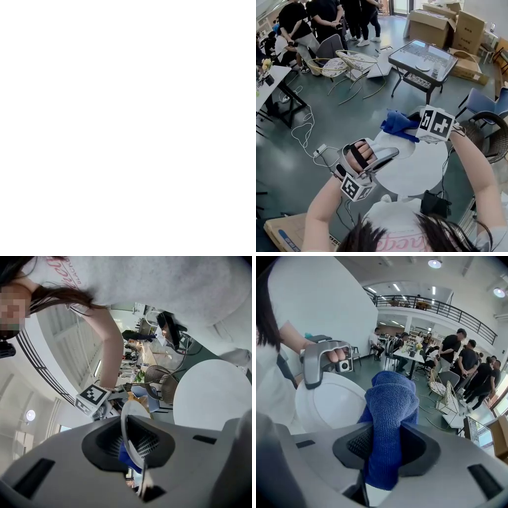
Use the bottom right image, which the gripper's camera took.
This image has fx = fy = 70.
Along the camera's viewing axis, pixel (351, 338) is 218.3 cm out.
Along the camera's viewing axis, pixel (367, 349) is 305.5 cm out.
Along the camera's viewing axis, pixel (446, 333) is 294.1 cm out.
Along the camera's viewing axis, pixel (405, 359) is 211.4 cm out.
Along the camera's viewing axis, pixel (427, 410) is 131.1 cm out.
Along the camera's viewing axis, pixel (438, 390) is 106.3 cm out.
